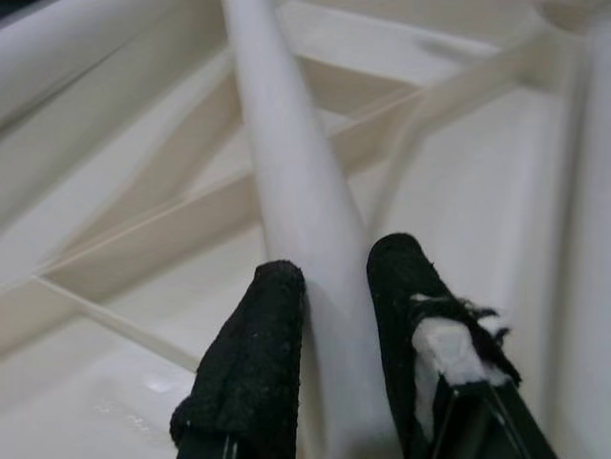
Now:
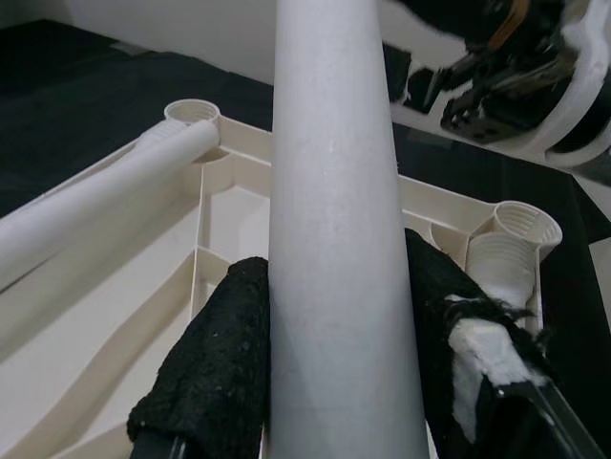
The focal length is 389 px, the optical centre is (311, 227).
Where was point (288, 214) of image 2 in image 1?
moved
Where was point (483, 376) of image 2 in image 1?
on the gripper
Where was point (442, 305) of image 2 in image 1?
on the gripper
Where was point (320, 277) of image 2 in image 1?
moved
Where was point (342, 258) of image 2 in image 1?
moved
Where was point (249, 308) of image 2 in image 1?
on the gripper
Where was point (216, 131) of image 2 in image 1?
out of view
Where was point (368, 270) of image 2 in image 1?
moved
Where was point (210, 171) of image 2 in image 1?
out of view
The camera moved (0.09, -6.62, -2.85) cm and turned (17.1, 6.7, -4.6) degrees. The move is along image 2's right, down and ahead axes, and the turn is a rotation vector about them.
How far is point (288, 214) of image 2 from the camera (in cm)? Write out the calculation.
Match in image 1: it moved, so can't triangulate
Depth ≈ 8.2 cm
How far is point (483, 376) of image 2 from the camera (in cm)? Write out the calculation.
Match in image 1: it moves with the camera, so can't triangulate
Depth ≈ 5.6 cm
